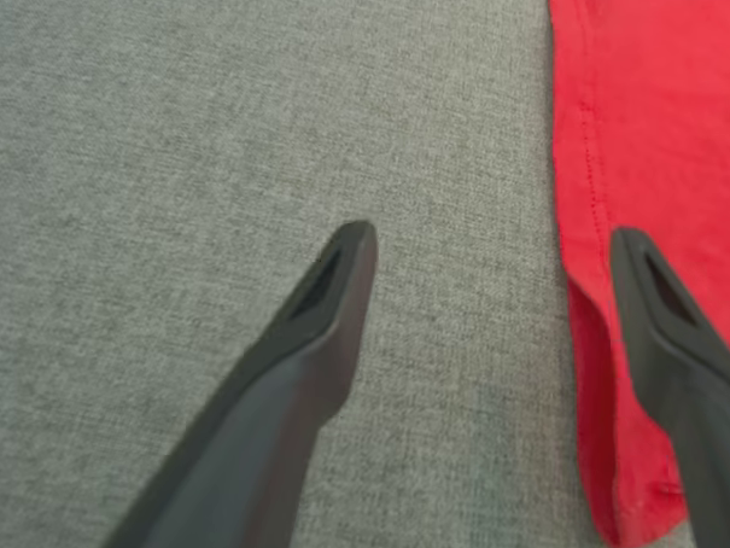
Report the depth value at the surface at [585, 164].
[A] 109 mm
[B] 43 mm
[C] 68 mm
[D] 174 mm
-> [D]
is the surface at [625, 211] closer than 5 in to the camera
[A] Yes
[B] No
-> [B]
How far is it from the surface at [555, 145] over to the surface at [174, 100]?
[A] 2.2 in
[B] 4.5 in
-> [B]
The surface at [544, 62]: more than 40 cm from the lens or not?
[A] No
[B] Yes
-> [A]
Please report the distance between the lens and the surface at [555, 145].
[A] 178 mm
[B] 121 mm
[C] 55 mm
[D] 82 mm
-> [A]
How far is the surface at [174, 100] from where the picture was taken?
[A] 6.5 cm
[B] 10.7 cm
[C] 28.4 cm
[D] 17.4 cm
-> [D]
